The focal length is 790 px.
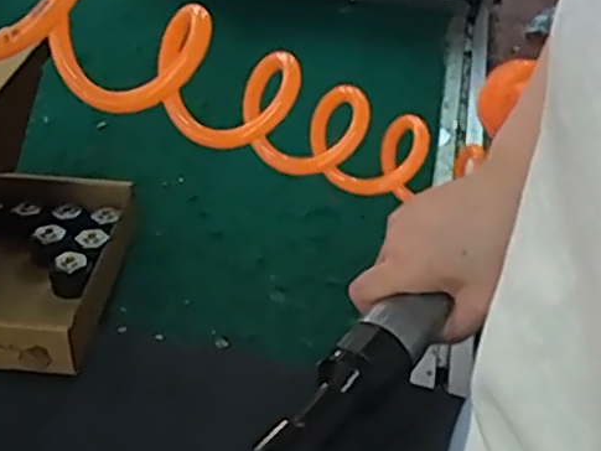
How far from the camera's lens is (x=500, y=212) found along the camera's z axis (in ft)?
1.374

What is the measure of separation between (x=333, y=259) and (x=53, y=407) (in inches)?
9.06

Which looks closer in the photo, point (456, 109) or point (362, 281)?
point (362, 281)

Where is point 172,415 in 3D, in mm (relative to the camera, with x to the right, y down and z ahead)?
(-77, 114, 468)

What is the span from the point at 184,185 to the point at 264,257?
11.3cm

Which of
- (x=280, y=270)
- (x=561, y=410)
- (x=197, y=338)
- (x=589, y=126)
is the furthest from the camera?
(x=280, y=270)

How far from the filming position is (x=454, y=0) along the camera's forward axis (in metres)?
0.897

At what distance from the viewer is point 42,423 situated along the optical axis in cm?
46.3

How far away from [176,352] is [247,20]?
48.6 centimetres

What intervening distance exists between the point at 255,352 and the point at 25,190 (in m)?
0.230

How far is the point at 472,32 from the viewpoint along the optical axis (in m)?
0.867

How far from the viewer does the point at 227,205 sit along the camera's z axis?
650mm

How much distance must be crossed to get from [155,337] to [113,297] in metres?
0.052

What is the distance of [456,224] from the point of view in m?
0.425

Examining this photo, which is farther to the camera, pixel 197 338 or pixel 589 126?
pixel 197 338

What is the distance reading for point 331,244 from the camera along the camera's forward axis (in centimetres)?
60.7

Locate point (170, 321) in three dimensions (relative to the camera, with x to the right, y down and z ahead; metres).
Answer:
(-0.091, 0.067, 0.544)

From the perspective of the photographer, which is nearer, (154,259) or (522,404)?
(522,404)

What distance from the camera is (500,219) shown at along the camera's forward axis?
416mm

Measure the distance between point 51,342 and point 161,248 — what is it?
0.153 metres

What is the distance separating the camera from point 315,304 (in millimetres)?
561

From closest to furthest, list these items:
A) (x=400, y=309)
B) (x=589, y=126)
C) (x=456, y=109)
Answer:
(x=589, y=126) < (x=400, y=309) < (x=456, y=109)

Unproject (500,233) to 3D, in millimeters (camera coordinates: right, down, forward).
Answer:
(103, 4, 413)
